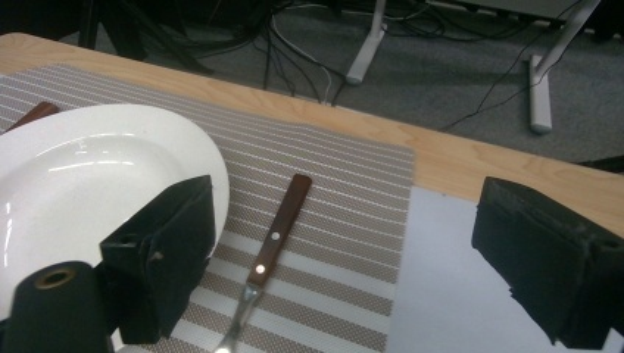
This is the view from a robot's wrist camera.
Operator: In this picture, how far from the camera is the fork at (268, 249)?
1: 232 mm 2: 460 mm
Robot: 1
Operator: In this picture, how far from the camera is the white deep plate at (81, 180)?
1: 1109 mm 2: 262 mm 3: 539 mm
Robot: 2
Operator: In this picture, how far from the camera is the point at (437, 215)?
1: 429 mm 2: 160 mm 3: 262 mm 4: 701 mm
Robot: 3
